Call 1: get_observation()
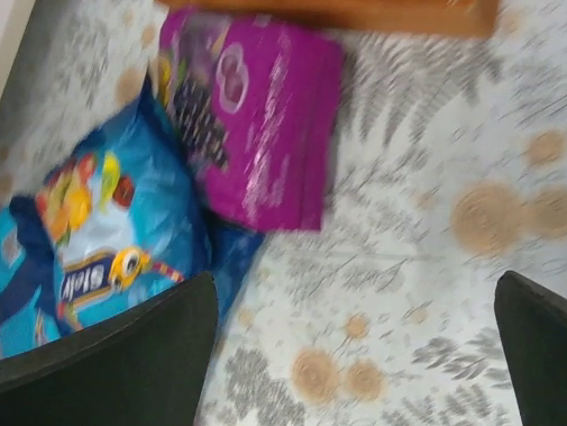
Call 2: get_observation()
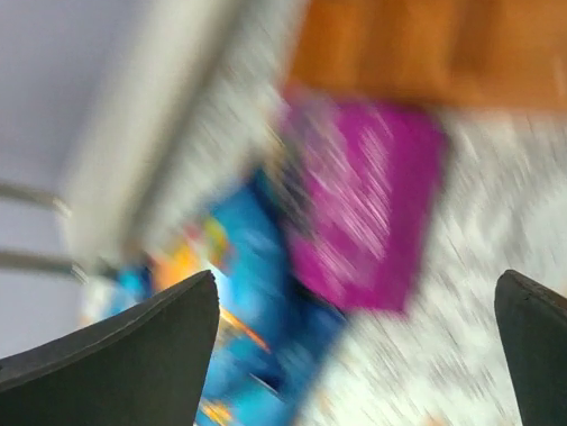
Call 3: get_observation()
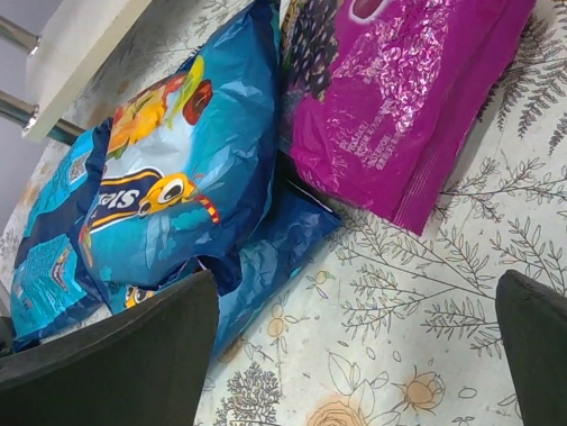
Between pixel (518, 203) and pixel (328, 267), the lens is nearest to pixel (518, 203).
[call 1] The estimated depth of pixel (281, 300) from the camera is 38.1cm.
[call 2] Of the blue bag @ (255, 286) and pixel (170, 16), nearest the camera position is the blue bag @ (255, 286).
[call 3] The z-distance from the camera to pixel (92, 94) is 65.6cm.
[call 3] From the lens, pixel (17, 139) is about 73.3cm away.
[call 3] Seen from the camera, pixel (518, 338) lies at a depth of 11.8cm.
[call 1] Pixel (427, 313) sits 30.8cm from the camera.
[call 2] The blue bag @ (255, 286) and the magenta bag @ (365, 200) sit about 10.6cm from each other.
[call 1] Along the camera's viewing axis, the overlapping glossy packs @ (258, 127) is 31.1cm out.
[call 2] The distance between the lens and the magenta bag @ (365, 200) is 29.9cm.
